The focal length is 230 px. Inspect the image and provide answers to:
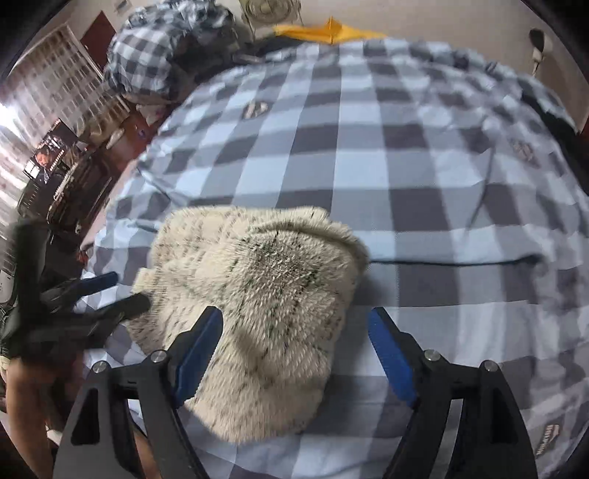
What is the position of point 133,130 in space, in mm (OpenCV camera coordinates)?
(-1718, -1287, 1698)

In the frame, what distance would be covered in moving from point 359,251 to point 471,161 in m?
0.244

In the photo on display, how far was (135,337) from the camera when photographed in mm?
175

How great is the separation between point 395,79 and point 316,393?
1.773 feet

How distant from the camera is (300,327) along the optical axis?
139 millimetres

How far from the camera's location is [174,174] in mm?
375

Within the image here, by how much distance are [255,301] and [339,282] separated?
5.6 cm

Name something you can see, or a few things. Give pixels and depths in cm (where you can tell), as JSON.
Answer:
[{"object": "cover", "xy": [405, 165], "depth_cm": 25.2}, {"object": "garment", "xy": [265, 279], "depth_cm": 14.4}, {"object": "fan", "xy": [268, 7]}, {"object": "yellow cloth", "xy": [324, 31]}]

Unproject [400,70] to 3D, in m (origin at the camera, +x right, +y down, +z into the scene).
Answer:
(0.239, -0.409, 0.351)

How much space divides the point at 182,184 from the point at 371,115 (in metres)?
0.341

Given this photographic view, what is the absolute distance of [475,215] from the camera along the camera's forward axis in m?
0.196

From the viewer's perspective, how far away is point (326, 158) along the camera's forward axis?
287mm

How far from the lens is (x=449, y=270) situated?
18.6 centimetres

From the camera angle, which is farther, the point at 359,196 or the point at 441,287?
the point at 359,196

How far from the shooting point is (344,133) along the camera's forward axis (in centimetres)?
30.1

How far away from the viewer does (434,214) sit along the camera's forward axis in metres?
0.213

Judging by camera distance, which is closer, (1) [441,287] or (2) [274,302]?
(2) [274,302]

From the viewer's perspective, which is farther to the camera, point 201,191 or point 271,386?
point 201,191
